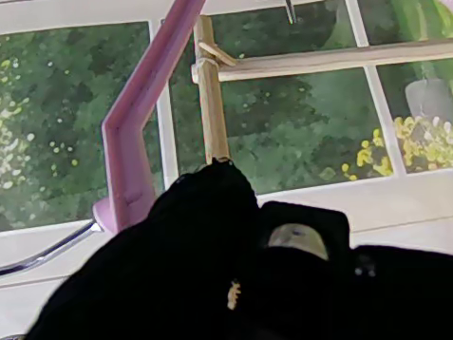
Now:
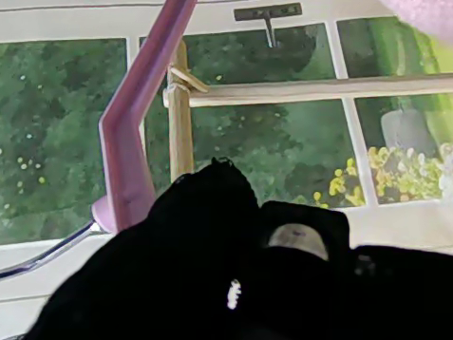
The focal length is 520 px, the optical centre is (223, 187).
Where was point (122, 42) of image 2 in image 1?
[144, 25]
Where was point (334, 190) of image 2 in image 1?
[362, 161]
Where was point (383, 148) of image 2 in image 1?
[408, 118]
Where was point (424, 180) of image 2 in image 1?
[451, 148]
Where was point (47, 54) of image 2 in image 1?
[72, 40]
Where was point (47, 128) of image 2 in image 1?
[76, 112]
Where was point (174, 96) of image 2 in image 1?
[203, 70]
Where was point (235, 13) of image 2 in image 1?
out of view
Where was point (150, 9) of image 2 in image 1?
out of view
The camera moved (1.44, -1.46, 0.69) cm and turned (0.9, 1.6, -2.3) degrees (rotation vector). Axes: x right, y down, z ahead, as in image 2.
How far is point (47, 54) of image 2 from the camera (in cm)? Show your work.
Match in image 1: (72, 40)
Lens distortion: small
Corrected for the turn = (72, 40) rotated by (-0.9, -1.6, 2.3) degrees = (63, 41)
Parallax in x = 63 − 47 = 16 px
Pixels from centre = 63 − 223 = -160 px
Depth = (focal length × move right − pixels from centre × move ahead) / parallax = (520 × 1.44 − (-160) × 0.69) / 16 = (748.8 − (-110.4)) / 16 = 859.2 / 16 = 53.7 cm
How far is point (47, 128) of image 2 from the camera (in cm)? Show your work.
Match in image 1: (76, 112)
Lens distortion: small
Corrected for the turn = (76, 112) rotated by (-0.9, -1.6, 2.3) degrees = (64, 114)
Parallax in x = 64 − 47 = 17 px
Pixels from centre = 64 − 223 = -159 px
Depth = (focal length × move right − pixels from centre × move ahead) / parallax = (520 × 1.44 − (-159) × 0.69) / 17 = (748.8 − (-109.71)) / 17 = 858.51 / 17 = 50.5 cm
